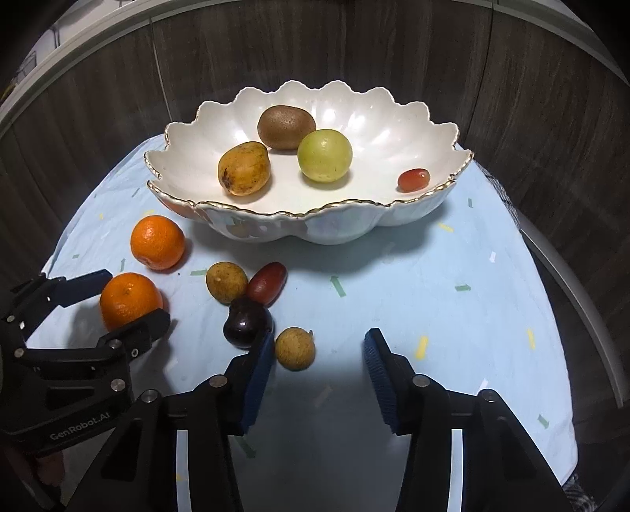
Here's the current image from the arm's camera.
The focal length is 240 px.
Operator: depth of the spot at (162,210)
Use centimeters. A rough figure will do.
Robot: approximately 21cm
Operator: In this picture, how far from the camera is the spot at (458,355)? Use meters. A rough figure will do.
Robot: approximately 0.12m
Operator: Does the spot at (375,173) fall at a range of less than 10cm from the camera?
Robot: no
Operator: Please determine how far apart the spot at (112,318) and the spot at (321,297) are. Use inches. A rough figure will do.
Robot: approximately 5in
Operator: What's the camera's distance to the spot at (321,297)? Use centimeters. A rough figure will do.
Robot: approximately 15cm
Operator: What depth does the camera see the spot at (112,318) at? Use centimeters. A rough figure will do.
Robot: approximately 11cm
